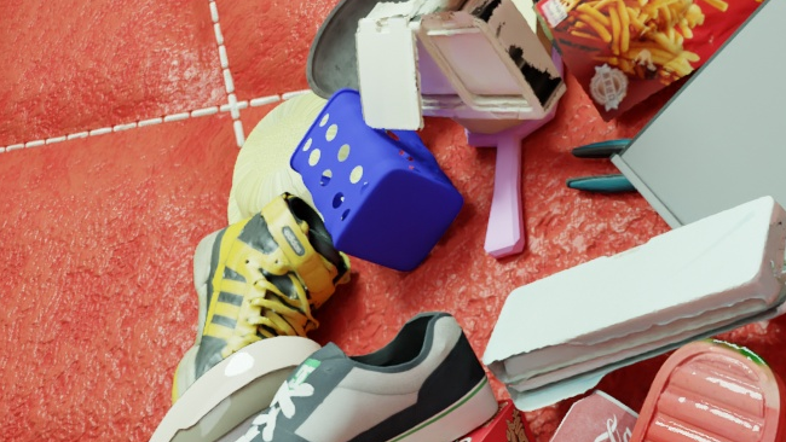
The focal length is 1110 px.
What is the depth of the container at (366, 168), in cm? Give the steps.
Edge pixels: (301, 138), (442, 236)
True size: about 13.2 cm
Apparent size = sqrt((442 - 301)^2 + (236 - 138)^2) = 172 px
Distance from the camera = focal length * true size / apparent size = 1110 * 13.2 / 172 = 85.2 cm
